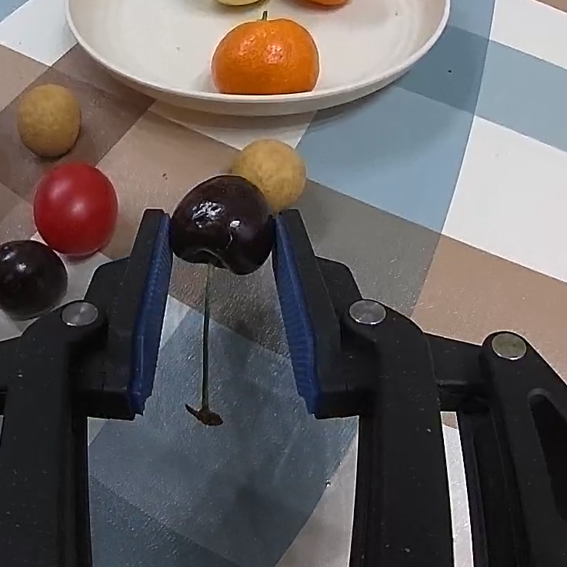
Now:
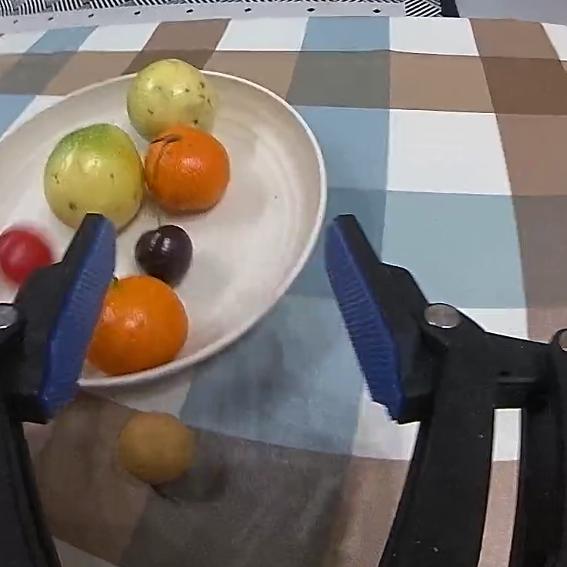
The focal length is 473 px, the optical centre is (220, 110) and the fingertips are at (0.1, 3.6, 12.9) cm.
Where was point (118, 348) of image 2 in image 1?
[253, 68]
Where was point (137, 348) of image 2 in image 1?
[272, 72]
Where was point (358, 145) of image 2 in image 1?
[466, 4]
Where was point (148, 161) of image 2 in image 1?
out of view
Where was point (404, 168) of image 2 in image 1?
[504, 29]
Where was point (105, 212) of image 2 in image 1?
out of view
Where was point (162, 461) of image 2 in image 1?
[281, 175]
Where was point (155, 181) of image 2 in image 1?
out of view
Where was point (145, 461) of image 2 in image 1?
[265, 173]
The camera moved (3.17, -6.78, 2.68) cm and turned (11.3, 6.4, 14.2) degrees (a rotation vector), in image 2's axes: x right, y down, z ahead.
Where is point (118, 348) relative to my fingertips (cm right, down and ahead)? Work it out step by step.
Same point in image 1: (253, 68)
Lens distortion: too large to triangulate
Depth ≈ 15.5 cm
Right of the camera ≈ -3.7 cm
Down from the camera ≈ 8.7 cm
Offset = (right, down, depth) − fingertips = (-3.7, 8.7, 15.5) − (0.1, 3.6, 12.9) = (-3.8, 5.1, 2.6) cm
Between the fingers? no
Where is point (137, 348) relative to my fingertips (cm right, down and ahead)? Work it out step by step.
Same point in image 1: (272, 72)
Lens distortion: too large to triangulate
Depth ≈ 15.5 cm
Right of the camera ≈ -3.0 cm
Down from the camera ≈ 8.6 cm
Offset = (right, down, depth) − fingertips = (-3.0, 8.6, 15.5) − (0.1, 3.6, 12.9) = (-3.1, 5.0, 2.6) cm
Between the fingers? no
